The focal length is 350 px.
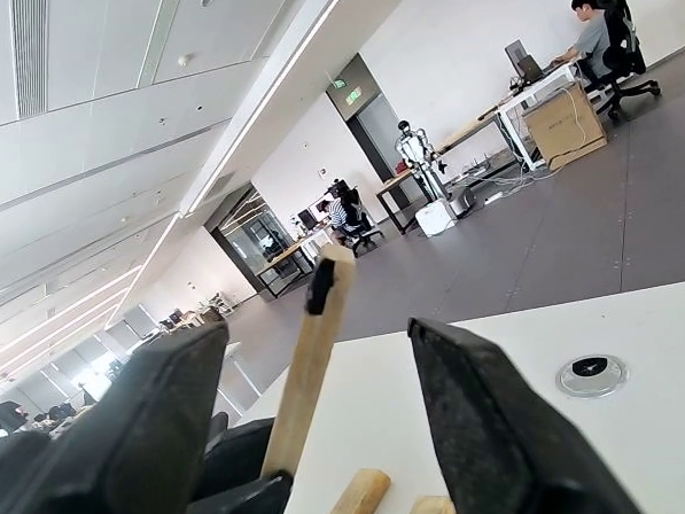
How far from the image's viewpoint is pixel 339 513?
331mm

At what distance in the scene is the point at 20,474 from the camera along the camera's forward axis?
68 mm

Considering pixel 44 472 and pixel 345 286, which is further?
pixel 345 286

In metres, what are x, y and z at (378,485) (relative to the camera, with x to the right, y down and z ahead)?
(0.037, 0.235, 0.338)

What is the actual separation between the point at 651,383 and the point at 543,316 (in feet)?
0.507

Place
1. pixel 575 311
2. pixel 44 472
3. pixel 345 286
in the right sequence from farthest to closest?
pixel 575 311, pixel 345 286, pixel 44 472

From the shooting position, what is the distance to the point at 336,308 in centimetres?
10.1

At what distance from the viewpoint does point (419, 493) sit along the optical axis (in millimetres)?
316

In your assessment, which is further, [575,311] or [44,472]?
[575,311]

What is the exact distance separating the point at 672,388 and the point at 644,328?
0.077 metres

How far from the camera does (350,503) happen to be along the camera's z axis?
1.099 feet

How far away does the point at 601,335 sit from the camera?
356 millimetres

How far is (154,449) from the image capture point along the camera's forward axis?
5.4 centimetres

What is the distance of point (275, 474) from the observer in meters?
0.105

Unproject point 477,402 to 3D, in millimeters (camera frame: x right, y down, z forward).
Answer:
(25, 27, 63)

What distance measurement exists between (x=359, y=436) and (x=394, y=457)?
0.270 ft

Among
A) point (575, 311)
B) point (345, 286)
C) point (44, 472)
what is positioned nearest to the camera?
point (44, 472)

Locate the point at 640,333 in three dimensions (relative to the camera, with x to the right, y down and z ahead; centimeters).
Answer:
(27.8, 7.2, 33.0)

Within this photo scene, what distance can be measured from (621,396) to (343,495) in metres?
0.277

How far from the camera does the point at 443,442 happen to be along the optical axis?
0.078m

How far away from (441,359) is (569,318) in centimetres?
40.3

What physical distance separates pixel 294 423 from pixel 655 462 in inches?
10.93
